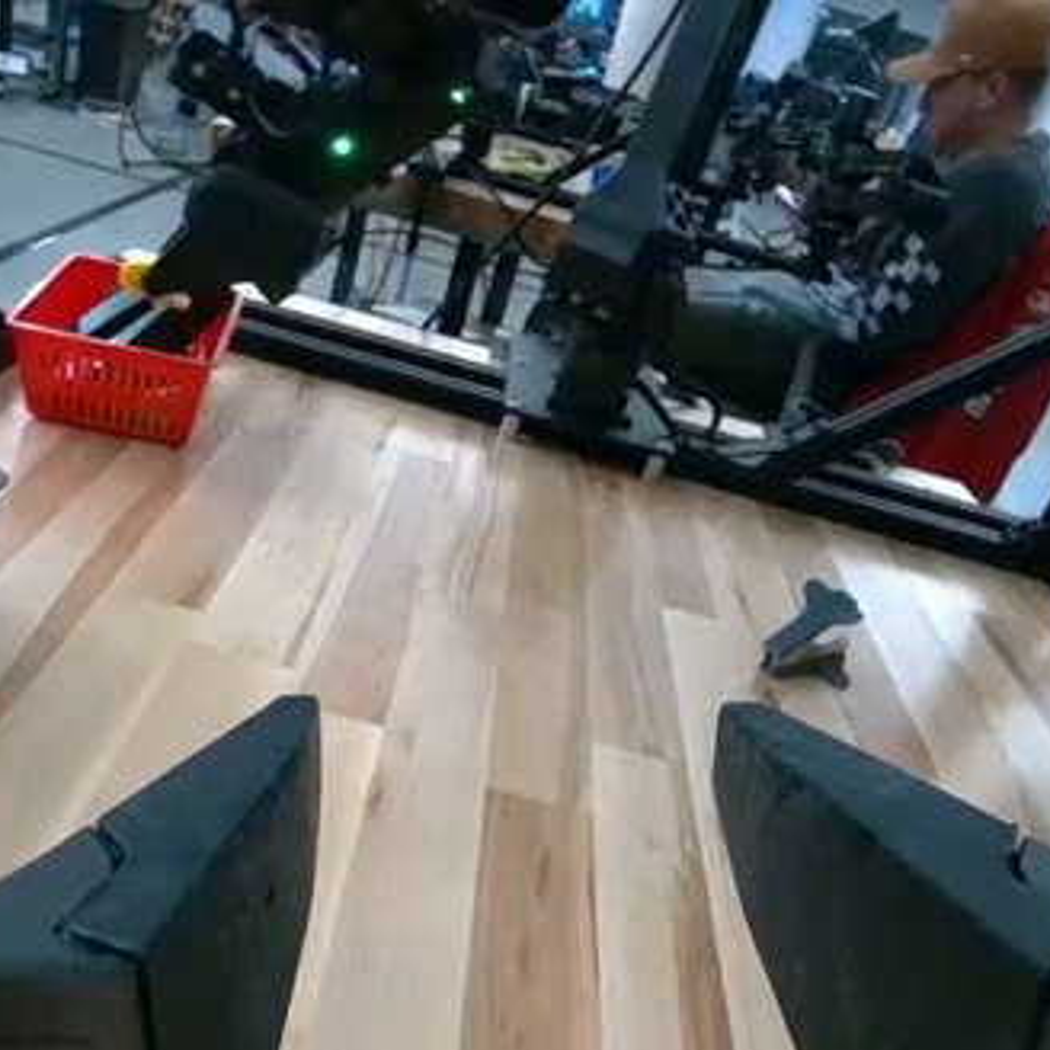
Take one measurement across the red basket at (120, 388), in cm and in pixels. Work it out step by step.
Real span ≈ 11.0 cm
Edge pixels: (10, 317), (207, 383)
Apparent span = √((207 - 10)² + (383 - 317)²) = 208 px
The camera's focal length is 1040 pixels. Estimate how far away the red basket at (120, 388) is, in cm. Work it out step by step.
Depth = focal length × real span / apparent span = 1040 × 11.0 / 208 = 55.0 cm
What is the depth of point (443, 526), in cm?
59.6
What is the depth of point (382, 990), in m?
0.315
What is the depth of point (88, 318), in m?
0.617
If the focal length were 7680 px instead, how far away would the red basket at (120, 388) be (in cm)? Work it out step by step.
Depth = focal length × real span / apparent span = 7680 × 11.0 / 208 = 406.2 cm
